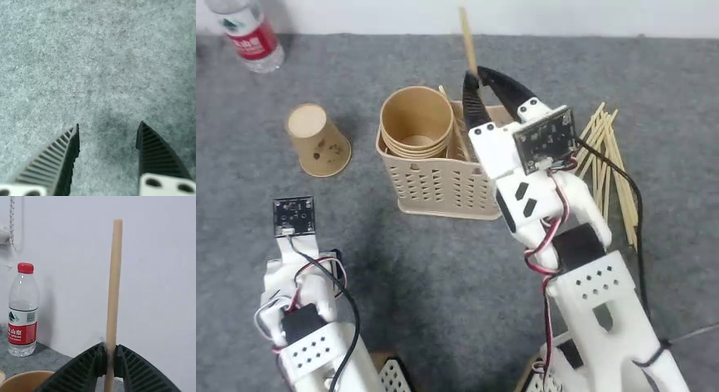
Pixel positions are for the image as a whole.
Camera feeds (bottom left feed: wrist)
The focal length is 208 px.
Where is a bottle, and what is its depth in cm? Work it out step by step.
Position in the image: (21, 312)
Edge pixels: (22, 356), (24, 263)
Size in the image = sqrt((24 - 22)^2 + (356 - 263)^2) = 93 px
True size ≈ 22.4 cm
Depth = focal length * true size / size in the image = 208 * 22.4 / 93 = 50.1 cm
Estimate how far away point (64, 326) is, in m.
0.544
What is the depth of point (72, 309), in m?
0.522
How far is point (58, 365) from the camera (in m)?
0.506
